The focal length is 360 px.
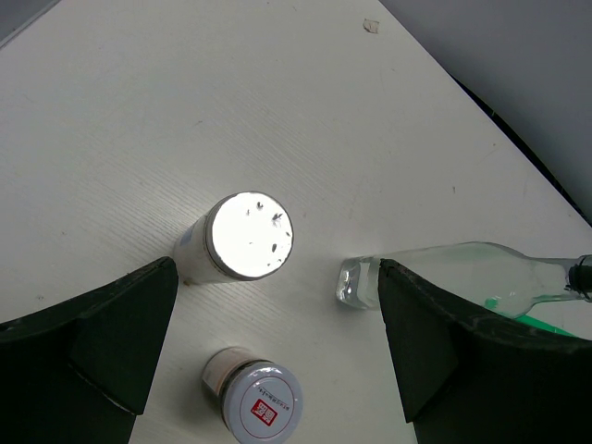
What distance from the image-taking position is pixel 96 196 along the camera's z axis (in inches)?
13.05

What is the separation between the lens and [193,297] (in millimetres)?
355

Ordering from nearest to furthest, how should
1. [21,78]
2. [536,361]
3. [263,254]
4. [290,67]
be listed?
1. [536,361]
2. [263,254]
3. [21,78]
4. [290,67]

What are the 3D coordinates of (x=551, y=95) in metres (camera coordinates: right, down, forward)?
(0.415, -0.205, 0.567)

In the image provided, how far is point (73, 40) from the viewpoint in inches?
13.56

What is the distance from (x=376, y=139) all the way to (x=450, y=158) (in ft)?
0.458

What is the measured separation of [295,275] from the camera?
405 millimetres

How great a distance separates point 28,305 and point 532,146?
787 mm

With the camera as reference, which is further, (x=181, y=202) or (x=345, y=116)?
(x=345, y=116)

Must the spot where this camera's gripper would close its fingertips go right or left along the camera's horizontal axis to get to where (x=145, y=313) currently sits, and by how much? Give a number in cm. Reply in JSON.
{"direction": "left", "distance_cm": 4.1}

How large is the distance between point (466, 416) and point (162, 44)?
1.381 ft

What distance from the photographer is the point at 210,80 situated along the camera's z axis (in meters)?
0.399

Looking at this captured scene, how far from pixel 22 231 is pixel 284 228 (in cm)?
22.9

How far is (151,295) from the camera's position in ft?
0.401

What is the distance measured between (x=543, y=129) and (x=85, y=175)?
27.64 inches

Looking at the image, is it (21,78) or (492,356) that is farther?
(21,78)

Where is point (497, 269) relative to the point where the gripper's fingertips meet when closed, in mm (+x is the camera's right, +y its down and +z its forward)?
(156, 15, 111)

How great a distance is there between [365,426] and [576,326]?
463mm

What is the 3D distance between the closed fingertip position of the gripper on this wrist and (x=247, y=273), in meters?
0.083

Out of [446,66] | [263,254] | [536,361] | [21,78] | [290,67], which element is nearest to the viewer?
[536,361]

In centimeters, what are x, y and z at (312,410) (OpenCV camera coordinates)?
(2.5, 19.9, 38.9)

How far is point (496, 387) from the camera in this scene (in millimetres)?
64

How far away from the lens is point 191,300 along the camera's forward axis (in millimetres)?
354

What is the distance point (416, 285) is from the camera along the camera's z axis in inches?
4.37

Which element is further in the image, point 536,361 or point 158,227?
point 158,227

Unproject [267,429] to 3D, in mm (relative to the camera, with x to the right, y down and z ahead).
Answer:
(-16, 153, 270)

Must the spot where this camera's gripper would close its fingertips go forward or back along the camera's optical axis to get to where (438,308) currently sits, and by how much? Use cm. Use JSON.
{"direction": "back", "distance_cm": 5.8}
